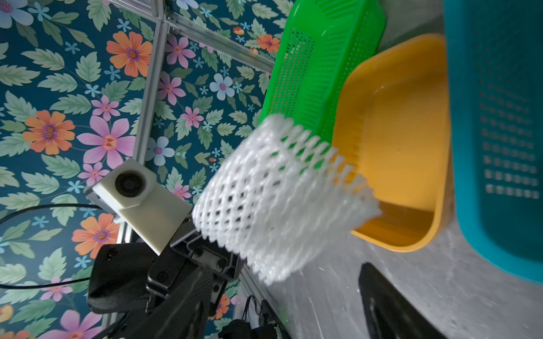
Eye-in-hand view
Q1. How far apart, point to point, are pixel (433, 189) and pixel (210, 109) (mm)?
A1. 670 mm

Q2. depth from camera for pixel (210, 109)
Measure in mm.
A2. 690 mm

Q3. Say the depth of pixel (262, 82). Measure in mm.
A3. 774 mm

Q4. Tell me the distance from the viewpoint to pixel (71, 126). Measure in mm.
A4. 511 mm

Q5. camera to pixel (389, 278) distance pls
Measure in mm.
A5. 283 mm

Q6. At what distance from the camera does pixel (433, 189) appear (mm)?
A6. 250 mm

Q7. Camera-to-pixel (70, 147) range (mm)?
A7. 512 mm

